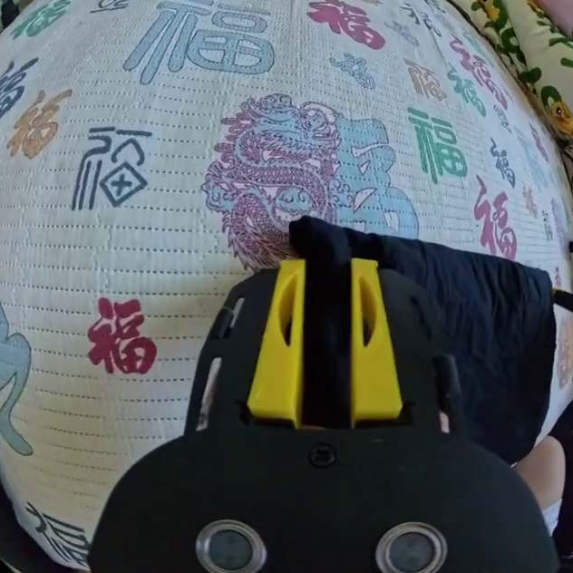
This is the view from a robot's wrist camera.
[INFO] pixel 471,249 distance from lens: 0.252 meters
[INFO] Euclidean distance pixel 144,92 to pixel 151,300: 0.177 meters
[INFO] dist pixel 186,320 to pixel 221,171: 0.113 meters
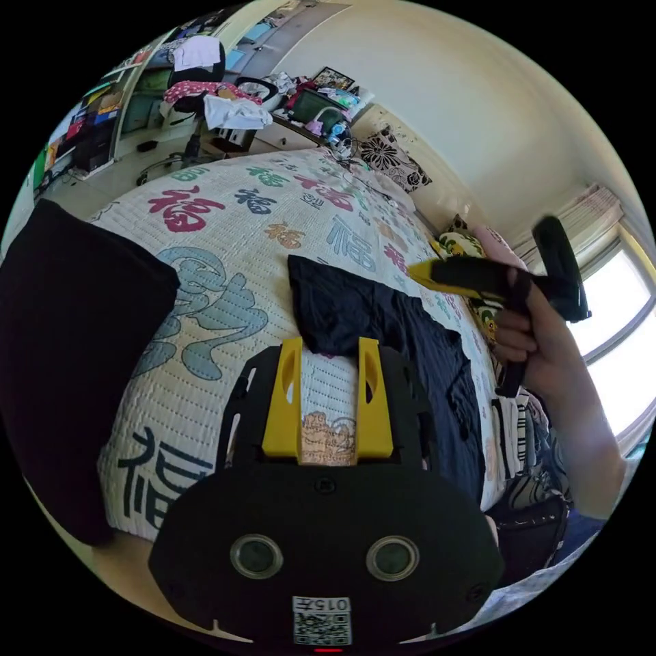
[INFO] pixel 258,251 distance from lens: 0.266 meters
[INFO] Euclidean distance pixel 316,199 to pixel 237,346: 0.462 meters
[INFO] dist pixel 178,272 to pixel 460,186: 2.359 meters
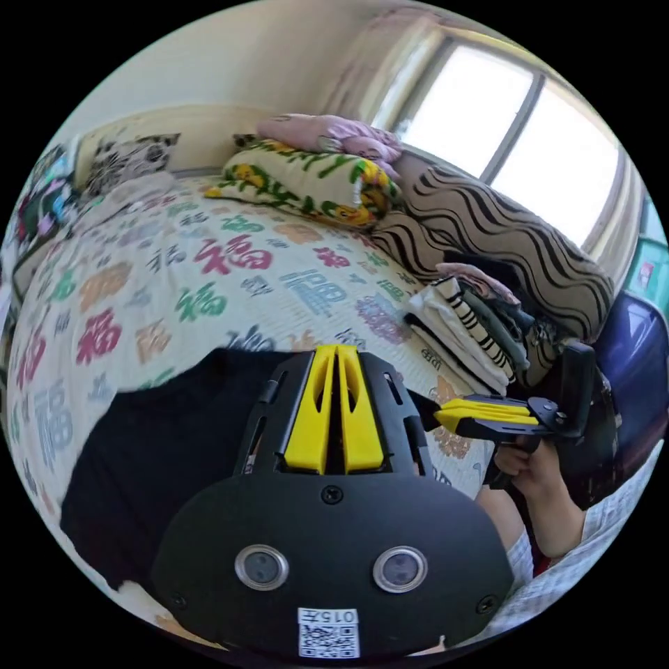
[INFO] pixel 203,271 distance from lens: 0.411 meters
[INFO] Euclidean distance pixel 193,470 to pixel 446,373: 0.608 meters
[INFO] dist pixel 476,274 to pixel 173,440: 0.806 meters
